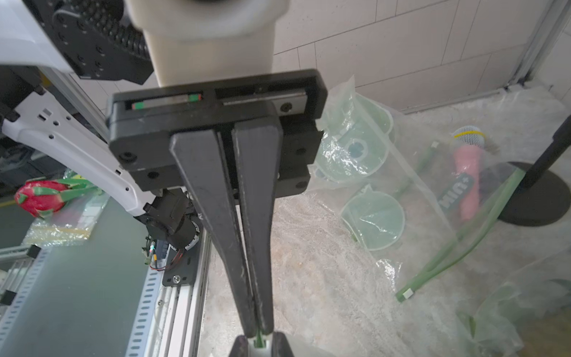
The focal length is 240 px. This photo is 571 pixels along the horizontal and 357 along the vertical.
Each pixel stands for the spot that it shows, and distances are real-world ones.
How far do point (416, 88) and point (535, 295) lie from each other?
1.689 ft

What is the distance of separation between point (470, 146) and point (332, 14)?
0.35 meters

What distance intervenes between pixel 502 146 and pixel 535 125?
0.08 meters

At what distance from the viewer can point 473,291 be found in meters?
0.37

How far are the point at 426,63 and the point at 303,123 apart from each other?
0.62m

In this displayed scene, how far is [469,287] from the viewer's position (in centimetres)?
37.7

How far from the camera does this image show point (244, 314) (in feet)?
0.30

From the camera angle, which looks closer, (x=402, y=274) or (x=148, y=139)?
(x=148, y=139)

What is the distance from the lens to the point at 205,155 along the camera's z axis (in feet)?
0.33

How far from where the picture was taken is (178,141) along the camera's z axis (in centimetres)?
10.0

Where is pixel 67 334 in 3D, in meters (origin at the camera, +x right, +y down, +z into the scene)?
(-0.460, 0.303, 0.431)

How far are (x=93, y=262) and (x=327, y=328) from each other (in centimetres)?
56.6

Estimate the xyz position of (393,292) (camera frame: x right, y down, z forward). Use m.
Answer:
(0.168, 0.169, 0.388)

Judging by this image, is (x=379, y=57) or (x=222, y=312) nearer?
(x=222, y=312)

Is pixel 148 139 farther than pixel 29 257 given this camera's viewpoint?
No

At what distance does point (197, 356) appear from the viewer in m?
0.38

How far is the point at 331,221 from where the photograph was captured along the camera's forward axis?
1.594ft

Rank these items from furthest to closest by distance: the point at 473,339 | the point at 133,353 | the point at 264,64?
the point at 133,353 > the point at 473,339 > the point at 264,64

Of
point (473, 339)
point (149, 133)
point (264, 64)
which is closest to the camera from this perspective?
point (149, 133)

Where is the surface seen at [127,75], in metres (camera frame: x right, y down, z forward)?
(-0.124, -0.074, 0.185)

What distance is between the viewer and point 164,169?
125 mm

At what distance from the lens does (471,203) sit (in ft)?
1.42

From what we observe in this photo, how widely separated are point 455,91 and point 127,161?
78.8 centimetres
